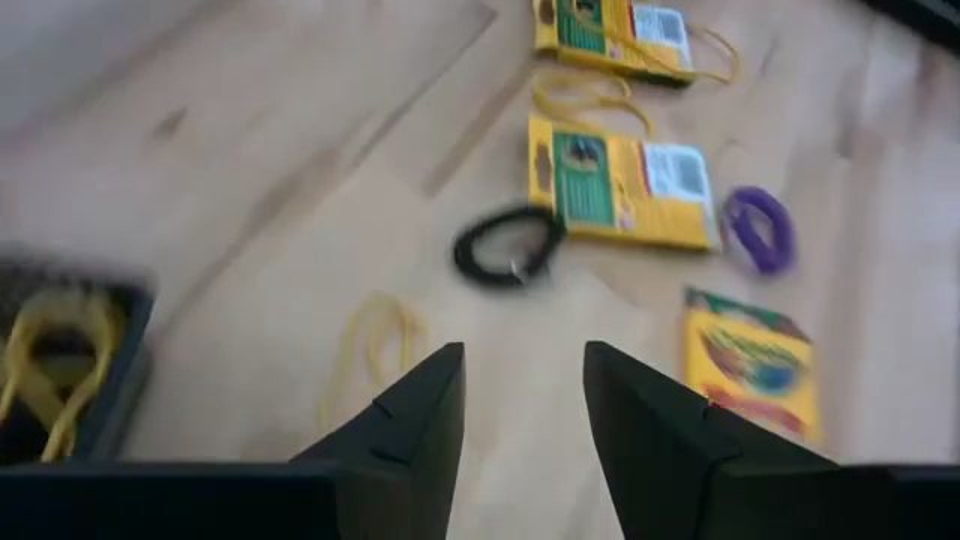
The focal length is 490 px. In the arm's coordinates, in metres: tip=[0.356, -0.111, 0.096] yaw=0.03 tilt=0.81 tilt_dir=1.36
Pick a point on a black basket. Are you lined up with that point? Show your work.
Black basket: at (32, 275)
Spot straight below the gripper: (446, 423)
Gap right in the image ≈ -0.142 m
Gap up in the image ≈ 0.034 m
Image right, in the arm's axes = (cos(yaw), sin(yaw)) = (cos(0.03), sin(0.03)) = (1.000, 0.030)
Image up, in the arm's axes = (-sin(yaw), cos(yaw)) = (-0.030, 1.000)
Move = gap right × image right + gap up × image up = -0.142 × (1.000, 0.030) + 0.034 × (-0.030, 1.000) = (-0.143, 0.030) m
New position = tip + move = (0.356, -0.111) + (-0.143, 0.030) = (0.213, -0.081) m
Length of the move = √((-0.143)² + 0.030²) = 0.146 m
Lined up (within 0.02 m)? 0.146 ≥ 0.02, so no
